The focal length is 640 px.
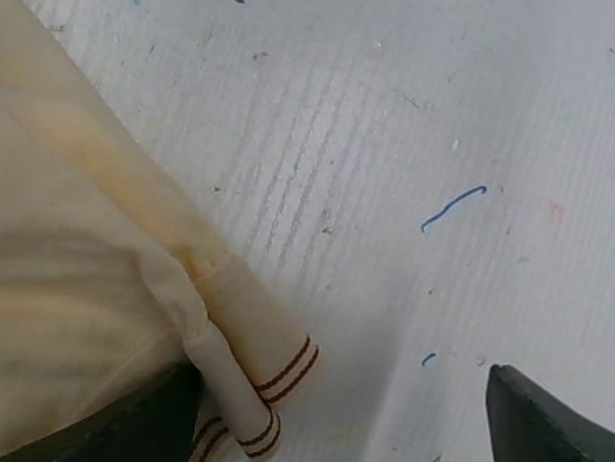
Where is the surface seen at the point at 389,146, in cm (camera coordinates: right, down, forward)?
(2.3, -2.3, 17.4)

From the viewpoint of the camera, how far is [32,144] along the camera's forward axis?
137 mm

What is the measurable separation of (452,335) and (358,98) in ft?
0.236

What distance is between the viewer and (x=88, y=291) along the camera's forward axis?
0.461 ft

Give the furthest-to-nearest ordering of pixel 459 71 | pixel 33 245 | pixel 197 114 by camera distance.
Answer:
pixel 459 71, pixel 197 114, pixel 33 245

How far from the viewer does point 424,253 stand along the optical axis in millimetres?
179

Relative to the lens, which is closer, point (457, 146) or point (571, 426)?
point (571, 426)

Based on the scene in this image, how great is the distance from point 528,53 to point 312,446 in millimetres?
128

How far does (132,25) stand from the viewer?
6.04 inches

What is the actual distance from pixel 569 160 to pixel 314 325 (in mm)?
94

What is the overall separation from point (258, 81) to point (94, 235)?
55 millimetres

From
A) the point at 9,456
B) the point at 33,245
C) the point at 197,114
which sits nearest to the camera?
the point at 9,456

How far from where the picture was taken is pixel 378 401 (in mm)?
177

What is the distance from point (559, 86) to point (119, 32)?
12.3 cm

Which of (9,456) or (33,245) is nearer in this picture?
(9,456)

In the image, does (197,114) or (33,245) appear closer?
(33,245)

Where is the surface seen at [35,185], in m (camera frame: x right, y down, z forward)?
(-0.054, -0.009, 0.136)

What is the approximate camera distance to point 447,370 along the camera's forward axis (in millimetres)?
183

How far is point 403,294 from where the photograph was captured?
17.7 cm

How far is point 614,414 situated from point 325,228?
12.0 cm

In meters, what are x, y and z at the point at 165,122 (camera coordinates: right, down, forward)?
(-0.033, -0.025, 0.157)

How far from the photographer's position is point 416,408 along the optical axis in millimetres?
181

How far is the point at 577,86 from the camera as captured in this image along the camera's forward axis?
0.626 feet
